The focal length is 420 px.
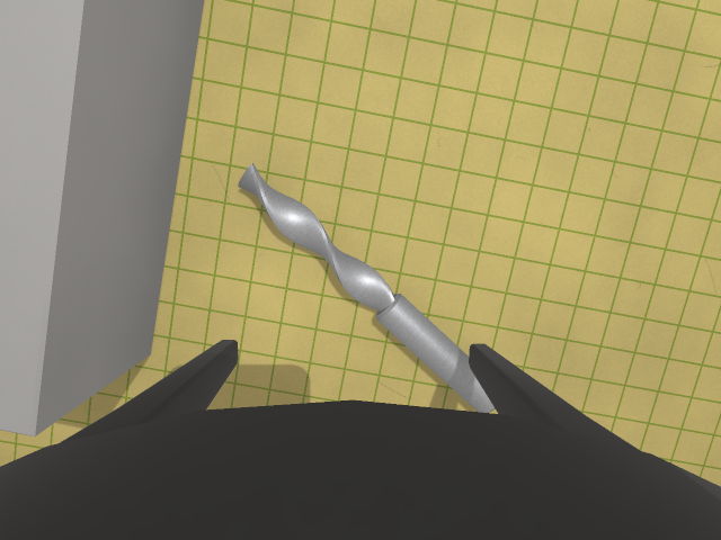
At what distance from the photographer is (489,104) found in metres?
0.150

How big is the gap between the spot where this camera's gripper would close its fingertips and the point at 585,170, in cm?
10.6

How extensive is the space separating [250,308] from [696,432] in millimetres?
183

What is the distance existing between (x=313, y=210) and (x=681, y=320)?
5.74 inches

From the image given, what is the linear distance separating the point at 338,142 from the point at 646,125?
0.110 m

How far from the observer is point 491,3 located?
0.145 metres

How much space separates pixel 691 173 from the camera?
6.07 inches

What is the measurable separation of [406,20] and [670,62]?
0.094 metres

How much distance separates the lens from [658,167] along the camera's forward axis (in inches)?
6.05

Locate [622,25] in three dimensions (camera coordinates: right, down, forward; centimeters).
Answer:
(9.0, -8.5, 14.7)

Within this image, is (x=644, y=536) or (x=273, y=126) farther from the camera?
(x=273, y=126)

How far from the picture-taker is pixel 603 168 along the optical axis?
0.504 feet

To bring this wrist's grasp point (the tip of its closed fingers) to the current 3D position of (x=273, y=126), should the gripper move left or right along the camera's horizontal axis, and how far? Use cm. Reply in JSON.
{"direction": "left", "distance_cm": 2.9}

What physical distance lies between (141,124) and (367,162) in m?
0.073

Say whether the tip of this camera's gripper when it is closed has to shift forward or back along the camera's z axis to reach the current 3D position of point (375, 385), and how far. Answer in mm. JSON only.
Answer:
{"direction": "forward", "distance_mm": 21}

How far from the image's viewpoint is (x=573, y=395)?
16.7cm

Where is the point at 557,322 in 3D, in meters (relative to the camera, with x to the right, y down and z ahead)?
(0.075, 0.020, 0.162)

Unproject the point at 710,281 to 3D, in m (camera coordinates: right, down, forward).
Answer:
(0.132, 0.004, 0.160)

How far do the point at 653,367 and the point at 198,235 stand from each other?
181mm

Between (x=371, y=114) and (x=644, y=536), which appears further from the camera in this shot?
(x=371, y=114)

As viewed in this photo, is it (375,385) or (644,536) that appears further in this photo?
(375,385)

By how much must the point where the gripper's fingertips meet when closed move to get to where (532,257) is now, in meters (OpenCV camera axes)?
(0.066, -0.033, 0.014)

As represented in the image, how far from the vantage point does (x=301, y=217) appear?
147 millimetres

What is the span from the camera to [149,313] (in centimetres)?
15.3

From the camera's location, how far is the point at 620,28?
0.481ft
